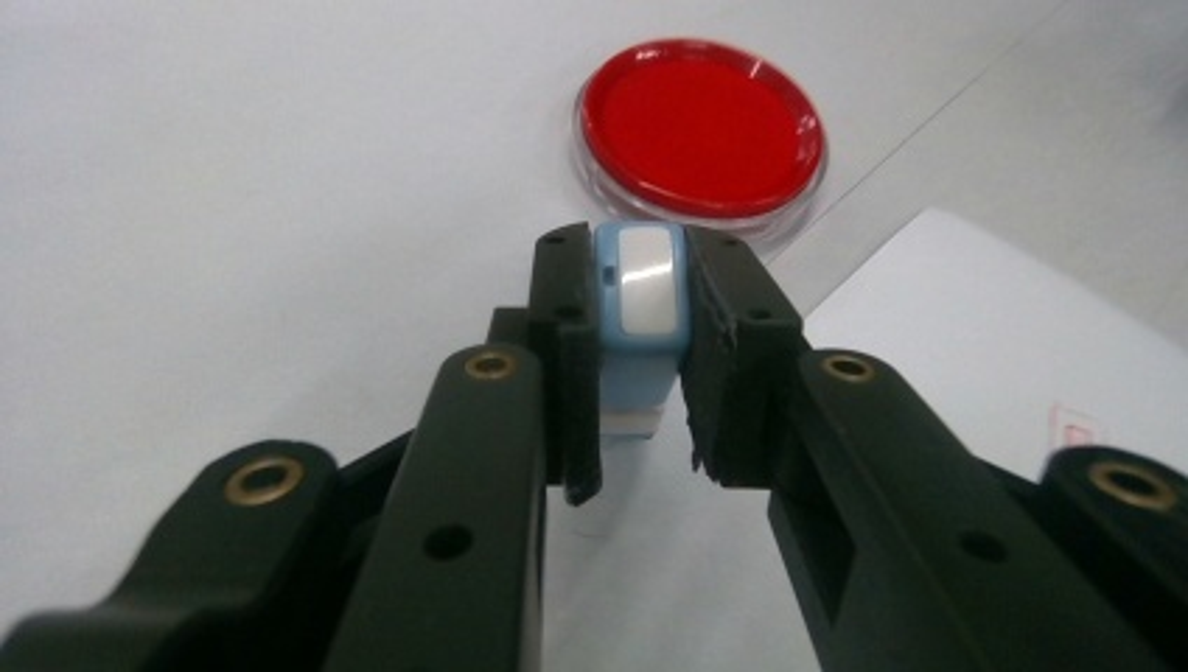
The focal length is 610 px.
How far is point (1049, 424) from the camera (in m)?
0.159
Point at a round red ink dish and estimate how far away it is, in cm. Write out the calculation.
Pixel: (699, 133)
Endpoints: (579, 104), (822, 173)
Size in the image = √((822 − 579)² + (173 − 104)²) = 253 px
True size ≈ 7.6 cm
Distance = focal length × true size / size in the image = 610 × 7.6 / 253 = 18.3 cm
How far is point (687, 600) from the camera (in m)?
0.132
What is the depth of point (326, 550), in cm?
6.0
